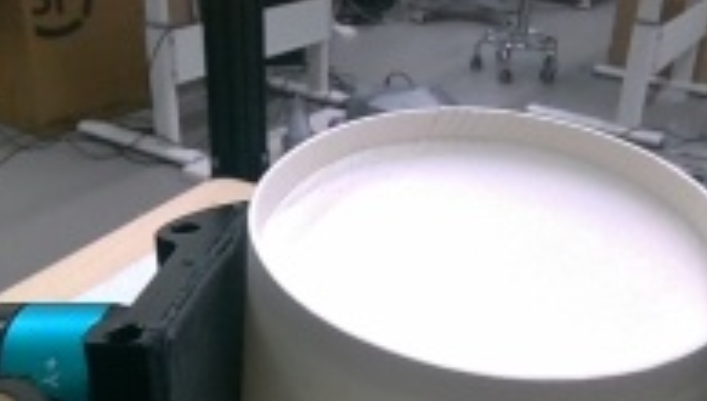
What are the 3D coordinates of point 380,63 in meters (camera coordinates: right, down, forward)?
(0.126, -0.580, 3.430)

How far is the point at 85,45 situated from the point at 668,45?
190.5 centimetres

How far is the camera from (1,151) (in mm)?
2347

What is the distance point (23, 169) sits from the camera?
87.73 inches

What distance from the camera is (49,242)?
1.865 metres

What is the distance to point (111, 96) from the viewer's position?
2547 mm

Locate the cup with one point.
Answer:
(486,366)

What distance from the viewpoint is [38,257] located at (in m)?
1.795

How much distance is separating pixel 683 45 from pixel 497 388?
3069mm

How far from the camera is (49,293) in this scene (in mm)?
564

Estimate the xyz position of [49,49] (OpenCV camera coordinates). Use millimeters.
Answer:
(-867, -430, 2345)

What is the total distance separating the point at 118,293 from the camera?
21.43 inches

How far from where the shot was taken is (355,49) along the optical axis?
3.628 meters
